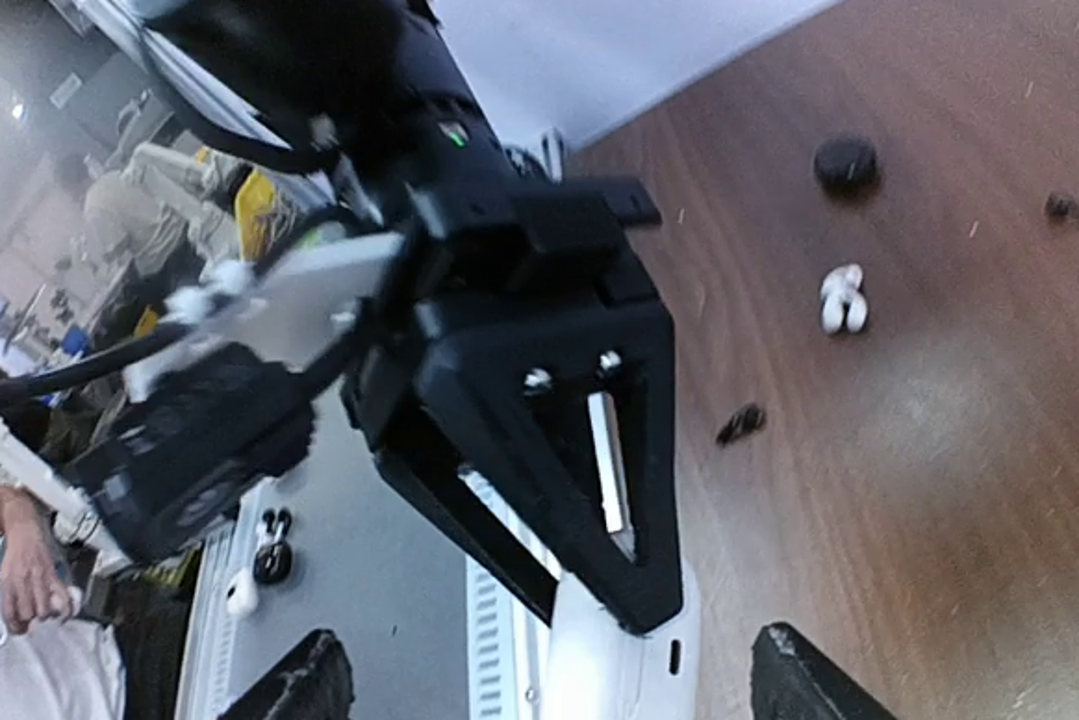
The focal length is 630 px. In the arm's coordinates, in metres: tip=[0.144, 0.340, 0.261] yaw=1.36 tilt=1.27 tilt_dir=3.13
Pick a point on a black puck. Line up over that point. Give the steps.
Black puck: at (848, 158)
Spot straight below the gripper: (677, 708)
Offset right in the picture ≈ 0.136 m
Offset up in the picture ≈ 0.359 m
Picture right, in the arm's axes = (cos(yaw), sin(yaw)) = (cos(1.36), sin(1.36)) = (0.209, 0.978)
Picture up, in the arm's axes = (-sin(yaw), cos(yaw)) = (-0.978, 0.209)
Move = offset right × picture right + offset up × picture up = 0.136 × (0.209, 0.978) + 0.359 × (-0.978, 0.209) = (-0.323, 0.208) m
New position = tip + move = (0.144, 0.340) + (-0.323, 0.208) = (-0.179, 0.548) m
Distance to move = √((-0.323)² + 0.208²) = 0.384 m
Lined up already (within 0.02 m)? 0.384 ≥ 0.02, so no
